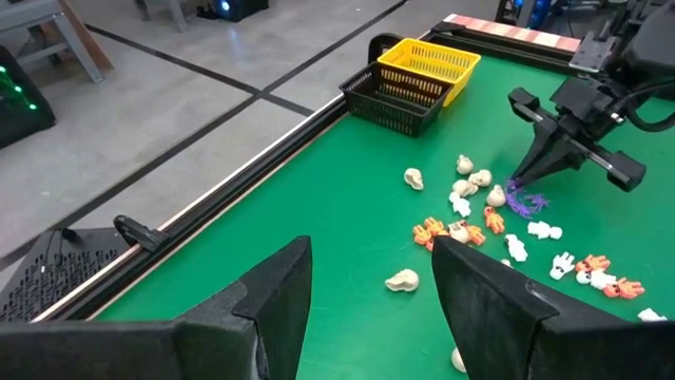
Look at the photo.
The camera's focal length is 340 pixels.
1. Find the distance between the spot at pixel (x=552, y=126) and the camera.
0.401 m.
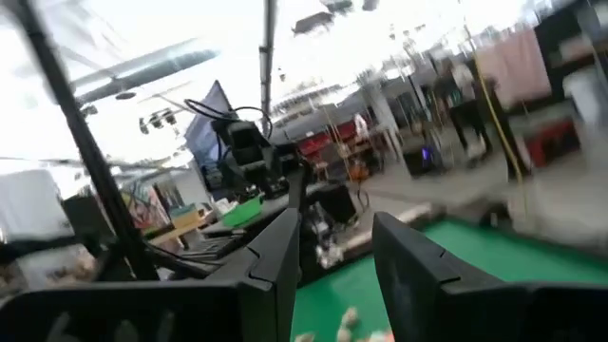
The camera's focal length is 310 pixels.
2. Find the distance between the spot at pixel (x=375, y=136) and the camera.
5.156 m.
